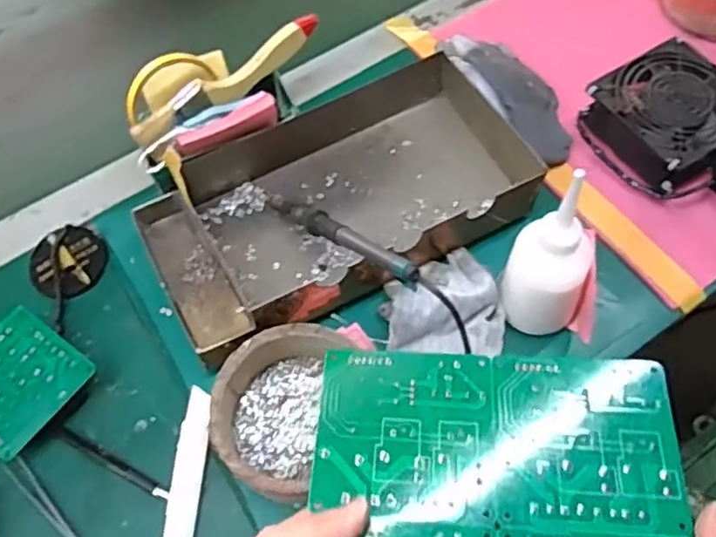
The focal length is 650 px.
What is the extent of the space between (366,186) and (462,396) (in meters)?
0.31

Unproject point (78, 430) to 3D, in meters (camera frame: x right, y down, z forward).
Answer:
(-0.224, 0.130, 0.530)

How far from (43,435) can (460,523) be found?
363 mm

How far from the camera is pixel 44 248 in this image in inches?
23.65

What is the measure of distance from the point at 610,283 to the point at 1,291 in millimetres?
542

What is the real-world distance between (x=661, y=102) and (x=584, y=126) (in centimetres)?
7.0

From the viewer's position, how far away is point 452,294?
1.677 ft

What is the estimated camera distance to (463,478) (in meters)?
0.33

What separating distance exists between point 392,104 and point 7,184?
1.341 feet

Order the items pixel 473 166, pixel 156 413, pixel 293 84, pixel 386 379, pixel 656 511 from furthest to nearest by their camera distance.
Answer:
pixel 293 84
pixel 473 166
pixel 156 413
pixel 386 379
pixel 656 511

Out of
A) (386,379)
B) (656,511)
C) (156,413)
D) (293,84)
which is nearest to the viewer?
(656,511)

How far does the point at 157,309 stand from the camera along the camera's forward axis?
58.2 centimetres

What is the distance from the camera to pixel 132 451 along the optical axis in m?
0.52

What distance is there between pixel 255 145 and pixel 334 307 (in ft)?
0.59

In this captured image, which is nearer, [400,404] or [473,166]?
[400,404]

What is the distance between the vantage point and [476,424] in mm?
344

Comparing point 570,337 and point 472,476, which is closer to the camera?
point 472,476

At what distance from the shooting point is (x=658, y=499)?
1.043ft

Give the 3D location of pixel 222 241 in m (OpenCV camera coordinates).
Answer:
(-0.122, -0.024, 0.595)

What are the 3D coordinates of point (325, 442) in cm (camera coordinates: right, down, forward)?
(-1.7, 9.2, 34.6)

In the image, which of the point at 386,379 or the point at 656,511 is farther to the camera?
the point at 386,379

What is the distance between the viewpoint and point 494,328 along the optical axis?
53.1cm

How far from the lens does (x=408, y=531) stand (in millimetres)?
318
